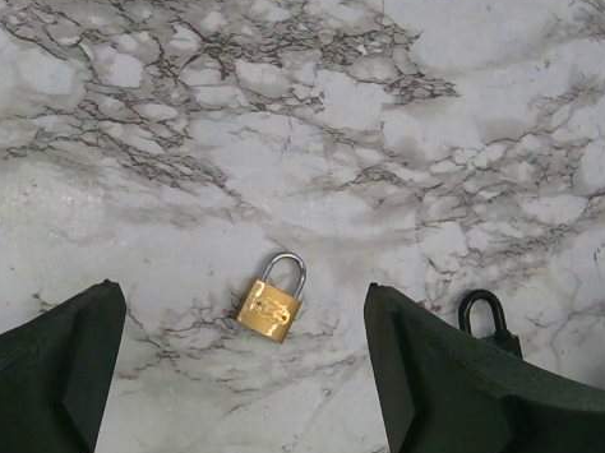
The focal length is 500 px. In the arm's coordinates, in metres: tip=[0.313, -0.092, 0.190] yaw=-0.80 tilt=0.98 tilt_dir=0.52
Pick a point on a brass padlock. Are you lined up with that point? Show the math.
Brass padlock: pixel (268, 310)
Where the gripper would land, going straight down: (157, 279)
Gap right in the image ≈ 0.070 m
Gap up in the image ≈ -0.020 m
Image right, in the arm's axes = (cos(yaw), sin(yaw)) = (cos(-0.80), sin(-0.80)) = (0.697, -0.717)
Image up, in the arm's axes = (-sin(yaw), cos(yaw)) = (0.717, 0.697)
Move = gap right * image right + gap up * image up = 0.070 * (0.697, -0.717) + (-0.020) * (0.717, 0.697) = (0.034, -0.064) m
Goal = tip + move = (0.313, -0.092) + (0.034, -0.064) = (0.347, -0.156) m
Length of the move = sqrt(0.034^2 + (-0.064)^2) = 0.072 m
Lined up (within 0.02 m)? 0.072 >= 0.02, so no
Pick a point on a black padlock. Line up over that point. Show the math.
Black padlock: pixel (500, 328)
Where the gripper would land, going straight down: (157, 279)
Gap right in the image ≈ 0.264 m
Gap up in the image ≈ -0.040 m
Image right, in the arm's axes = (cos(yaw), sin(yaw)) = (cos(-0.80), sin(-0.80)) = (0.697, -0.717)
Image up, in the arm's axes = (-sin(yaw), cos(yaw)) = (0.717, 0.697)
Move = gap right * image right + gap up * image up = 0.264 * (0.697, -0.717) + (-0.040) * (0.717, 0.697) = (0.155, -0.217) m
Goal = tip + move = (0.313, -0.092) + (0.155, -0.217) = (0.468, -0.309) m
Length of the move = sqrt(0.155^2 + (-0.217)^2) = 0.267 m
Lined up already (within 0.02 m)? 0.267 >= 0.02, so no
